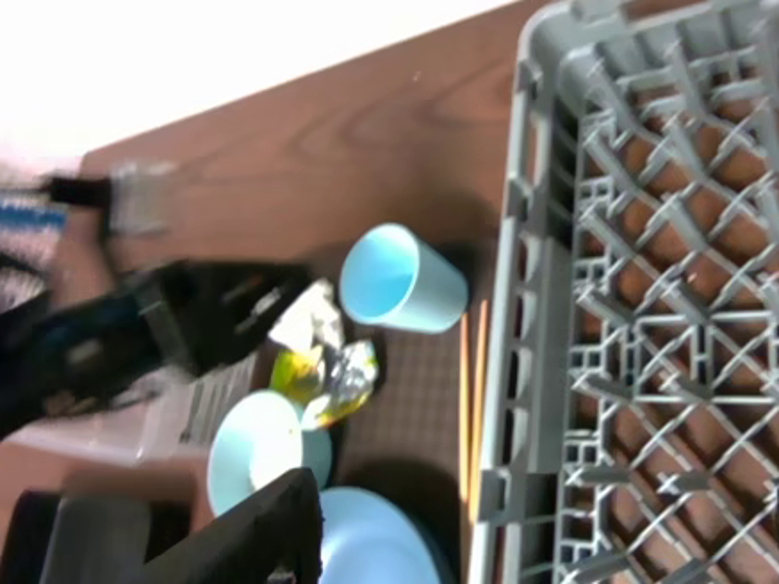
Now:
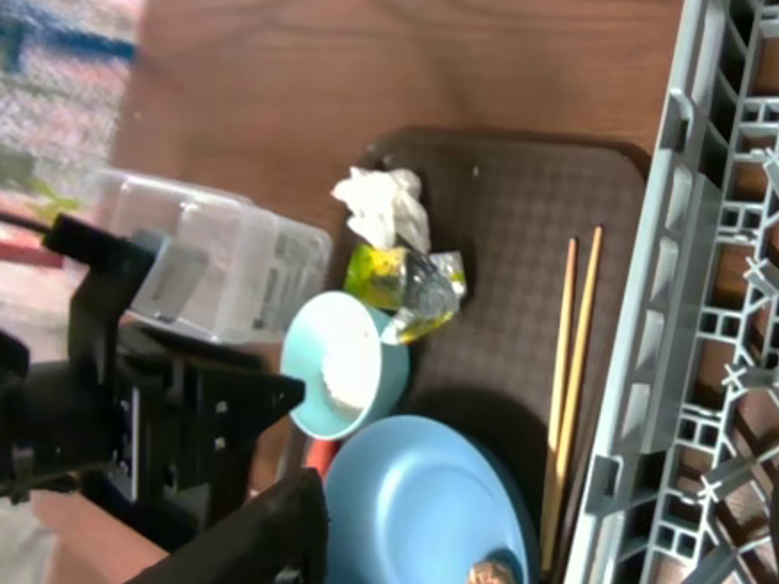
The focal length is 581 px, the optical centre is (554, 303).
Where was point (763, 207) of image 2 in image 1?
[605, 260]
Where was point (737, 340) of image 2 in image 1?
[600, 369]
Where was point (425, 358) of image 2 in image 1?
[346, 443]
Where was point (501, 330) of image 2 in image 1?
[412, 403]
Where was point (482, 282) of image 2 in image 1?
[392, 365]
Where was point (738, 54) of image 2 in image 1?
[569, 149]
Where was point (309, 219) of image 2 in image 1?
hidden
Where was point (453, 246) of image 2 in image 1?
[365, 335]
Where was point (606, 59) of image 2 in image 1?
[477, 169]
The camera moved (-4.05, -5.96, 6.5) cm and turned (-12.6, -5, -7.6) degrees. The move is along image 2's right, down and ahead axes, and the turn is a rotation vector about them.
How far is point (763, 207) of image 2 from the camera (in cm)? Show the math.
In image 1: (605, 260)
Lens distortion: small
With the camera's turn undone = (605, 260) rotated by (12.6, 5, 7.6) degrees = (674, 137)
Disparity in x = 674 - 763 = -89 px
Pixels from centre = 674 - 554 = 120 px
Depth = (focal length * move right - pixels from centre * move ahead) / disparity = (581 * (-4.05) - 120 * 6.5) / (-89) = (-2353.05 - 780) / (-89) = -3133.05 / (-89) = 35.2 cm
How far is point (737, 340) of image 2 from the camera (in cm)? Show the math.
In image 1: (600, 369)
Lens distortion: small
With the camera's turn undone = (600, 369) rotated by (12.6, 5, 7.6) degrees = (651, 250)
Disparity in y = 250 - 340 = -90 px
Pixels from centre = 250 - 303 = -53 px
Depth = (focal length * move down - pixels from centre * move ahead) / disparity = (581 * (-5.96) - (-53) * 6.5) / (-90) = (-3462.76 - (-344.5)) / (-90) = -3118.26 / (-90) = 34.6 cm
